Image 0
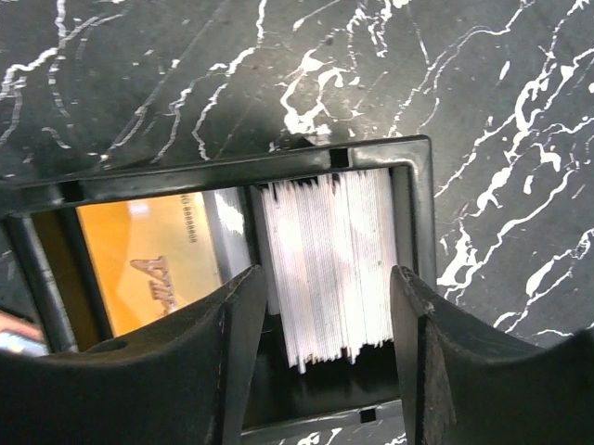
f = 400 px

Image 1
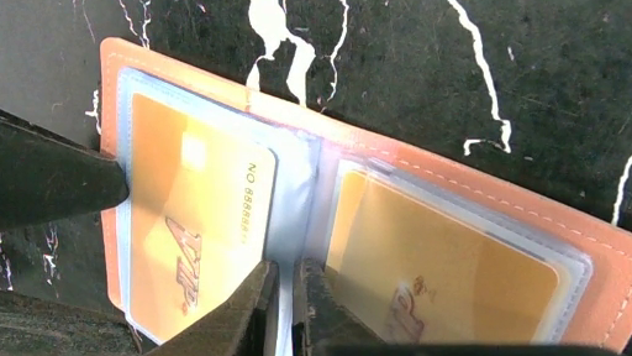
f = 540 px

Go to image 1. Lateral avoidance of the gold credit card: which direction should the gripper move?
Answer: Left.
